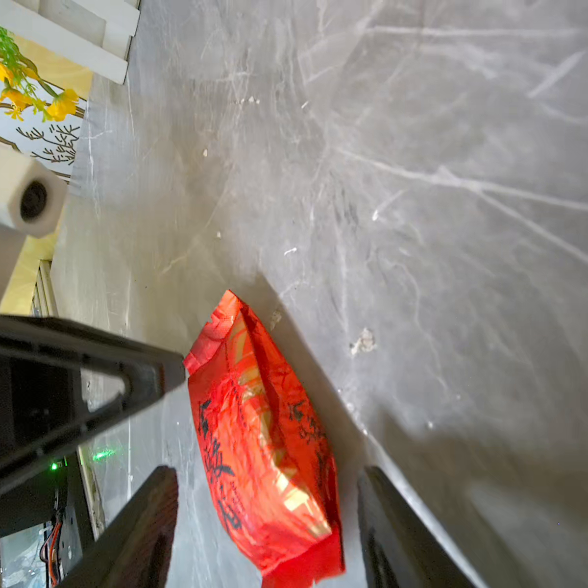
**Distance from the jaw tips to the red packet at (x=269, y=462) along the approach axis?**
1.5cm

